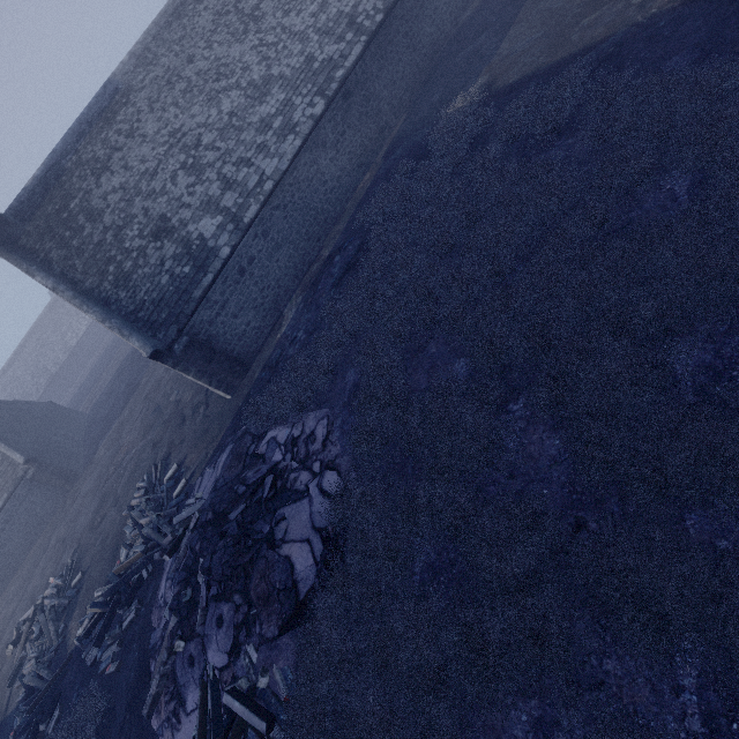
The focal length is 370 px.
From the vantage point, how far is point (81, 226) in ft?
46.2

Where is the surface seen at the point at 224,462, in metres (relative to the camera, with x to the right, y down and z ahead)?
(-4.54, 2.91, 11.59)

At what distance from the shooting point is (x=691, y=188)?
592cm

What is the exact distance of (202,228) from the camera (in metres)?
13.7

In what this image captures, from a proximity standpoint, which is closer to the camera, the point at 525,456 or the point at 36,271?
the point at 525,456

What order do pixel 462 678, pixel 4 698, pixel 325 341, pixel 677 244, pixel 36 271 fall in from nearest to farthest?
pixel 462 678, pixel 677 244, pixel 325 341, pixel 36 271, pixel 4 698

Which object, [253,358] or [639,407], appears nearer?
[639,407]

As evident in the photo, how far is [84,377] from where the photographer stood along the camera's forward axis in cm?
5509

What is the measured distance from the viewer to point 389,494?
6.94 metres

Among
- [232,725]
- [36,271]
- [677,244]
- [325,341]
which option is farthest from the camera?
[36,271]

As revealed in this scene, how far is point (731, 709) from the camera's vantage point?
11.0ft

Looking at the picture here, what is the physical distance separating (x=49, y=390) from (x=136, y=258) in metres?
64.3

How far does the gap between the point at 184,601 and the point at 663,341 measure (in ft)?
35.1

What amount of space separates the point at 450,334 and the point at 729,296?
172 inches

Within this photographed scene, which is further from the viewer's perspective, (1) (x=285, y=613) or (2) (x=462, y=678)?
(1) (x=285, y=613)

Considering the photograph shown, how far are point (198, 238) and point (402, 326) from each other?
9326mm

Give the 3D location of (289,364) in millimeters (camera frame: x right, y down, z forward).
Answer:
(-2703, -175, 12445)

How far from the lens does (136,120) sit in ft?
49.0

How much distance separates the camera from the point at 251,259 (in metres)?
14.0

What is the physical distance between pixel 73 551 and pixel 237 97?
22582 millimetres

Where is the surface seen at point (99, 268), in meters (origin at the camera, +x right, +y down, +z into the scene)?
(-9.98, -3.74, 13.68)

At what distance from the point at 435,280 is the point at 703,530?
6.40m

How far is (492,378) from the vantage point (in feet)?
21.2
